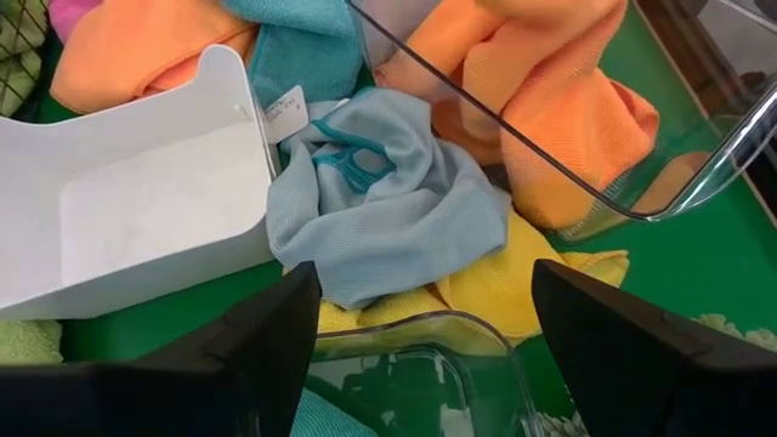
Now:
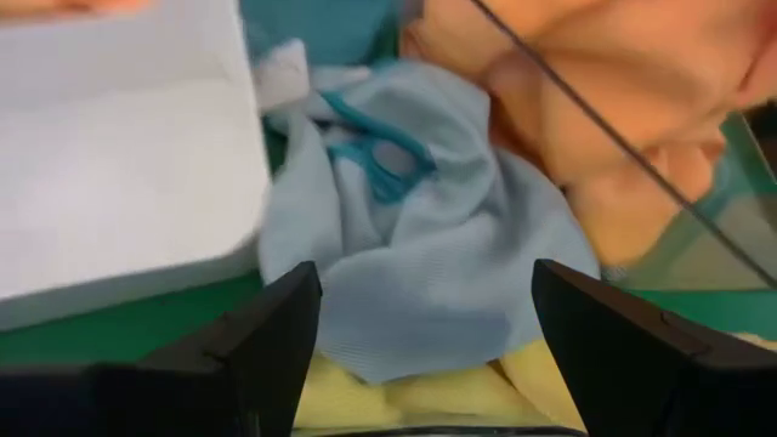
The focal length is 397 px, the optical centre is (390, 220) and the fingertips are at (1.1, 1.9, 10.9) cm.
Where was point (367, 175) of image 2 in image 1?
[342, 173]
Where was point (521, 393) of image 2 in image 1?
[447, 304]
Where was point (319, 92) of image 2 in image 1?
[312, 121]
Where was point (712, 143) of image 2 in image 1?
[644, 115]
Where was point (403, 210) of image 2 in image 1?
[367, 194]
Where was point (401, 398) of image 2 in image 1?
[366, 316]
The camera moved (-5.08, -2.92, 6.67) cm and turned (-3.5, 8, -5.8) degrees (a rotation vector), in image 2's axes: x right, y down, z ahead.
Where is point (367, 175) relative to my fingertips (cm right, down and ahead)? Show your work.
Same point in image 1: (342, 173)
Lens distortion: small
Corrected for the turn = (342, 173) rotated by (3.5, -8, 5.8) degrees = (290, 139)
Disparity in x = 290 − 367 = -77 px
Pixels from centre = 290 − 390 = -100 px
Depth = (focal length × move right − pixels from centre × move ahead) ÷ disparity = (397 × (-5.08) − (-100) × 6.67) ÷ (-77) = (-2016.76 − (-667)) ÷ (-77) = -1349.76 ÷ (-77) = 17.5 cm
Right of the camera = (x − centre x) × depth ÷ focal length = (367 − 390) × 17.5 ÷ 397 = -1.0 cm
Down from the camera = (y − centre y) × depth ÷ focal length = (175 − 220) × 17.5 ÷ 397 = -2.0 cm
Offset = (right, down, depth) − fingertips = (-1.0, -2.0, 17.5) − (1.1, 1.9, 10.9) = (-2.1, -3.9, 6.6) cm
Would the fingertips close on that exact spot? no
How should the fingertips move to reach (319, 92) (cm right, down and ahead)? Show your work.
Same point in image 1: (312, 121)
Lens distortion: small
Corrected for the turn = (312, 121) rotated by (3.5, -8, 5.8) degrees = (263, 80)
Disparity in x = 263 − 319 = -56 px
Pixels from centre = 263 − 390 = -127 px
Depth = (focal length × move right − pixels from centre × move ahead) ÷ disparity = (397 × (-5.08) − (-127) × 6.67) ÷ (-56) = (-2016.76 − (-847.09)) ÷ (-56) = -1169.67 ÷ (-56) = 20.9 cm
Right of the camera = (x − centre x) × depth ÷ focal length = (319 − 390) × 20.9 ÷ 397 = -3.7 cm
Down from the camera = (y − centre y) × depth ÷ focal length = (92 − 220) × 20.9 ÷ 397 = -6.7 cm
Offset = (right, down, depth) − fingertips = (-3.7, -6.7, 20.9) − (1.1, 1.9, 10.9) = (-4.8, -8.6, 10.0) cm
Would the fingertips close on that exact spot? no
